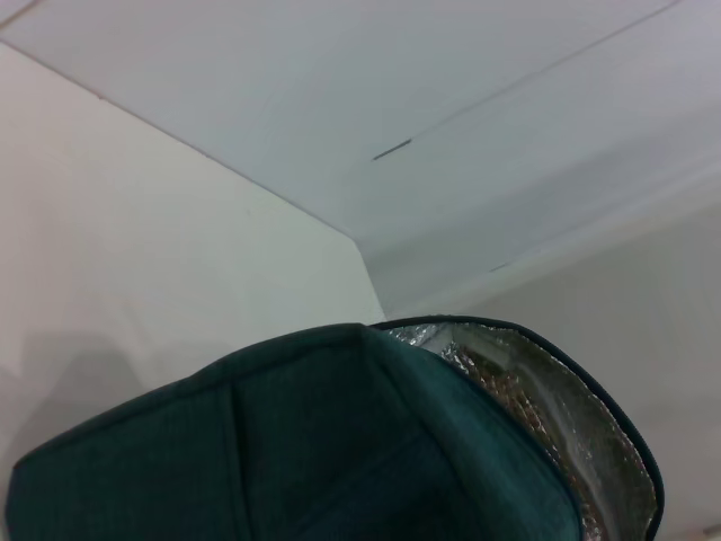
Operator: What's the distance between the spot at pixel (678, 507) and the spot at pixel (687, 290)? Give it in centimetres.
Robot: 45.5
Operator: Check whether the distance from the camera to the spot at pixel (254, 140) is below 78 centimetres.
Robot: Yes.
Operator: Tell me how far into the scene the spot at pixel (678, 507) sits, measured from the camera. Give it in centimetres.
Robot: 144.6
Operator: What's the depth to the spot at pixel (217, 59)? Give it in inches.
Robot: 18.5
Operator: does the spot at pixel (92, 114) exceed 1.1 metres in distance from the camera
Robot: No.
